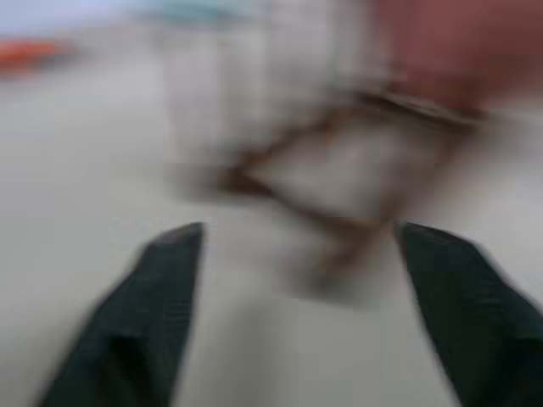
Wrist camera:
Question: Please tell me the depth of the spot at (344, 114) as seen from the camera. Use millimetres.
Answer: 297 mm

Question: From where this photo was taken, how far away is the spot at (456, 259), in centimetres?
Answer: 7.4 cm

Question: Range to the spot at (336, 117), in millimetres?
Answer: 295 mm

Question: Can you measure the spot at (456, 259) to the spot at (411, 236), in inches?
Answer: 0.7 in

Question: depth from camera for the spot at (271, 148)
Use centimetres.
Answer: 25.4 cm

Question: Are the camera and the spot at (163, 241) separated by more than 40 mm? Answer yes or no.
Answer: yes

